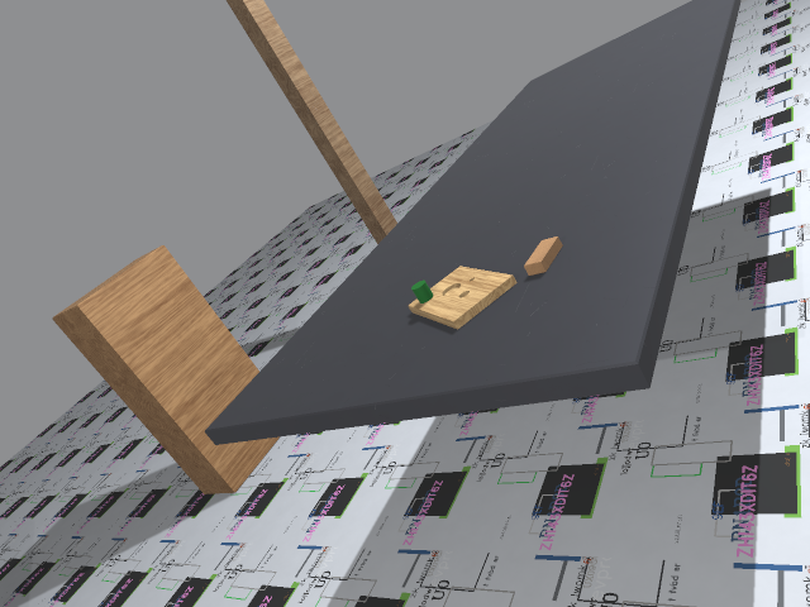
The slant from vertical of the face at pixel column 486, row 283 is 90°.
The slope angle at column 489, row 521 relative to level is 0°.
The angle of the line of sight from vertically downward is 71°.
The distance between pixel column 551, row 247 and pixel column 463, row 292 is 12.2 centimetres.
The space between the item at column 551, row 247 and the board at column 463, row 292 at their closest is 1.6 centimetres.
